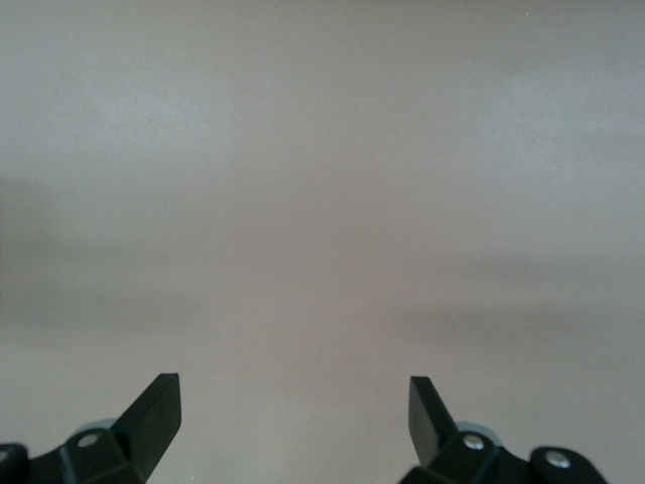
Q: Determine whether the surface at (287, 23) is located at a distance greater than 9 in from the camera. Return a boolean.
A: true
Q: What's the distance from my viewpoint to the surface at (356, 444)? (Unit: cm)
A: The depth is 56.9 cm.
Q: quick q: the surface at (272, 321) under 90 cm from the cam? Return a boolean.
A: true
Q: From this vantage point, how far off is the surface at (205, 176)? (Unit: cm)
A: Around 51.6 cm.
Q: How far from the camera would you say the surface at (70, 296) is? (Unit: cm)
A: Depth: 55.2 cm.
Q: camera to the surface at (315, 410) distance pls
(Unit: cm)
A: Roughly 56.3 cm.
